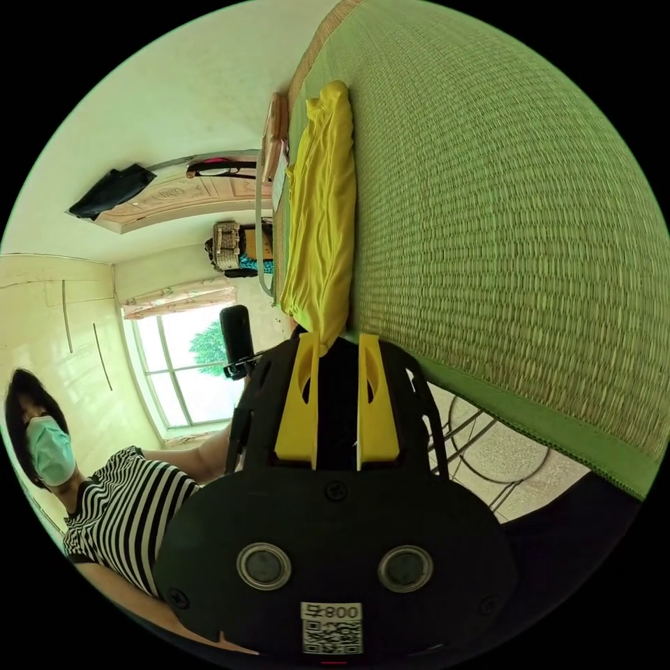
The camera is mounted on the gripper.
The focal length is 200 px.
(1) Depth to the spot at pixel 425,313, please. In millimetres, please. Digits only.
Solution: 159
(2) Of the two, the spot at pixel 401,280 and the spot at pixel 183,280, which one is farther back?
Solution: spot at pixel 183,280
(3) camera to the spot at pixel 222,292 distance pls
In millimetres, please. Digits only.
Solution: 3143
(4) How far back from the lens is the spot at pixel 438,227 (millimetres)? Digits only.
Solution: 133
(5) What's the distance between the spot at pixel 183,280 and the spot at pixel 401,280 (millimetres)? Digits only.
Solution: 4045
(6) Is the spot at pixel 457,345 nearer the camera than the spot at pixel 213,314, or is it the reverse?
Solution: spot at pixel 457,345
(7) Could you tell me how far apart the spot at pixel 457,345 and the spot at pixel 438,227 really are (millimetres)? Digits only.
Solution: 95
